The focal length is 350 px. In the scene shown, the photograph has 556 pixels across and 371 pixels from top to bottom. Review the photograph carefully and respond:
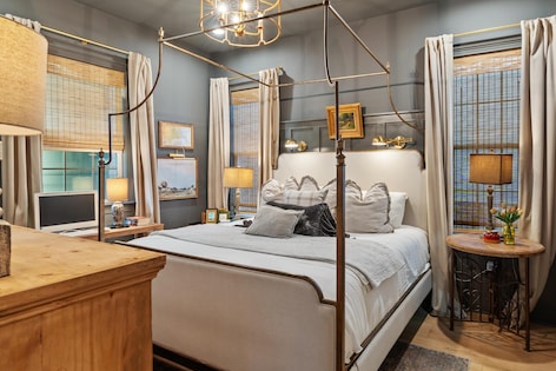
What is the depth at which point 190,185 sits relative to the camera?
4.91 m

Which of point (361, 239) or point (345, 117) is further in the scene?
point (345, 117)

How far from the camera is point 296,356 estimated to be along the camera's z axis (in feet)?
5.80

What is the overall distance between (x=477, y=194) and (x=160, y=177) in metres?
3.64

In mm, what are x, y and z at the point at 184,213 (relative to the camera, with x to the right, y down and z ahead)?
(-1221, 375, 4871)

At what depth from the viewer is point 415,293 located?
2784mm

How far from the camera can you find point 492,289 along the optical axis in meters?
3.00

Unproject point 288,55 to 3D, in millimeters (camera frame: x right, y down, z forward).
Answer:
(143, -1645, 4508)

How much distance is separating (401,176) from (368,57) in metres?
1.40

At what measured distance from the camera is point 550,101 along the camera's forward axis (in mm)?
2785

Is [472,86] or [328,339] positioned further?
[472,86]

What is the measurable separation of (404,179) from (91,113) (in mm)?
3389

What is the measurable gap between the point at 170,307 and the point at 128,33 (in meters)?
3.35

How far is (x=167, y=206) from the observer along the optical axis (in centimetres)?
467

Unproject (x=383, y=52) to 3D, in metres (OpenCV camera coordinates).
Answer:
(1.17, -1.46, 3.79)

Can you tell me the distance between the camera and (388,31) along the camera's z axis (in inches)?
148

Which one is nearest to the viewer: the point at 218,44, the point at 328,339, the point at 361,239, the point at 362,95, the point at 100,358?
the point at 100,358

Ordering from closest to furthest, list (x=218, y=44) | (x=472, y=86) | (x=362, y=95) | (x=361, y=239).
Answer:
(x=361, y=239), (x=472, y=86), (x=362, y=95), (x=218, y=44)

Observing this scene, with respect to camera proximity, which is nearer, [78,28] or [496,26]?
[496,26]

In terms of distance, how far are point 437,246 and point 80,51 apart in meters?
4.11

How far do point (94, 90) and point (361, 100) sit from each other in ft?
9.47

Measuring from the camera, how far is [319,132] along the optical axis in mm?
4256

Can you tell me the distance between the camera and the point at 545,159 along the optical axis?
2836mm
